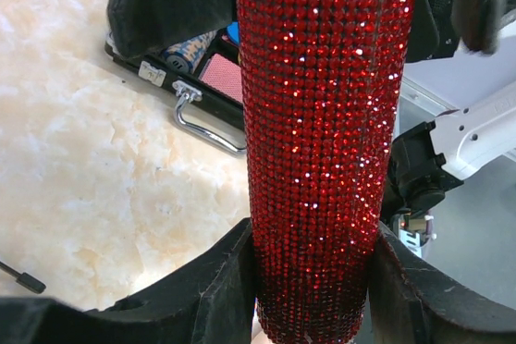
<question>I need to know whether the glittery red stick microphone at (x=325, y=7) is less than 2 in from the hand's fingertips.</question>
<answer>No.</answer>
